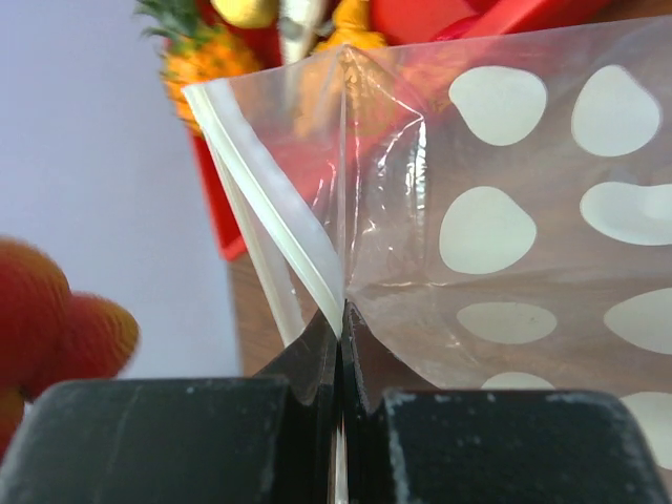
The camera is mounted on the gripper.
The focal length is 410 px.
For the log: distance between the surface at <183, 137> and the surface at <14, 165>?
(A) 0.220 m
(B) 0.117 m
(C) 0.033 m
(D) 0.062 m
(A) 0.220 m
Farther one, the surface at <14, 165> or the surface at <609, 60>?
(A) the surface at <609, 60>
(B) the surface at <14, 165>
(B) the surface at <14, 165>
In terms of depth, which comes first from the camera: the surface at <142, 45> or the surface at <555, 299>?
(A) the surface at <555, 299>
(B) the surface at <142, 45>
(A) the surface at <555, 299>
From the camera's point of view, which is nearer: the surface at <28, 184> or the surface at <183, 137>?
(A) the surface at <183, 137>
(B) the surface at <28, 184>
(B) the surface at <28, 184>
How far away from the viewer does the surface at <22, 205> sit?
(A) 1.075 m
(B) 0.265 m
(C) 0.534 m
(C) 0.534 m
If you measured straight from the surface at <555, 299> to the surface at <22, 205> with a ruler, what would you get?
(A) 0.626 m
(B) 1.096 m
(A) 0.626 m
how far away is the surface at <142, 45> from the surface at <28, 184>
(A) 0.250 m
(B) 0.389 m
(A) 0.250 m
